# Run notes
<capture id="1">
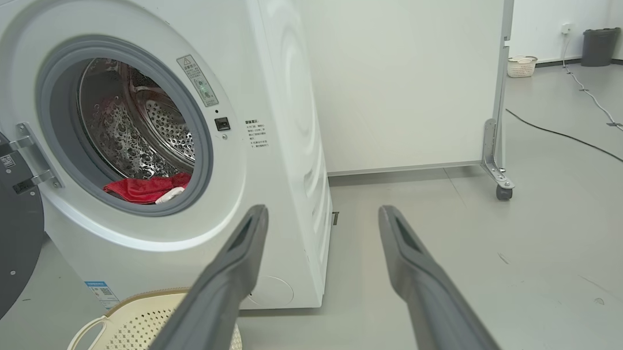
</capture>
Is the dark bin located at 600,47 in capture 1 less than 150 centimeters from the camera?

no

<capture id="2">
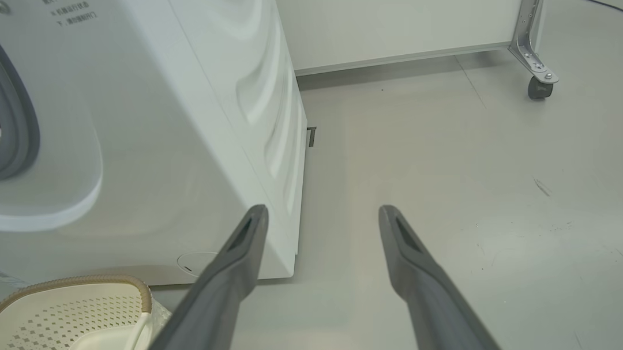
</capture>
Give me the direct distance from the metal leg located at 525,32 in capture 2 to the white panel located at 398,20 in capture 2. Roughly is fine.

33 centimeters

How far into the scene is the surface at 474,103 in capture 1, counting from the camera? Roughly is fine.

98 centimeters

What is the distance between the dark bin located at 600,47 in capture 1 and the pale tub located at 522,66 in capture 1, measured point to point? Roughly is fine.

65 centimeters

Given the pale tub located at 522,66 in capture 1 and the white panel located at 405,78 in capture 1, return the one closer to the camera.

the white panel

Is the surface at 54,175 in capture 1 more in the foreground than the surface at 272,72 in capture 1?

no

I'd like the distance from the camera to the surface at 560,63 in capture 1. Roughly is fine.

273 centimeters

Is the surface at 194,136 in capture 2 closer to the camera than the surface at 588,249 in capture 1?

yes

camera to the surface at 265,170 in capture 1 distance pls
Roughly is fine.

48 centimeters

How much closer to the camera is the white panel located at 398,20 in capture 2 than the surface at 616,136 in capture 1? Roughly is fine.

48 centimeters

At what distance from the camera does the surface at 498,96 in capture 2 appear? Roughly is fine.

74 centimeters

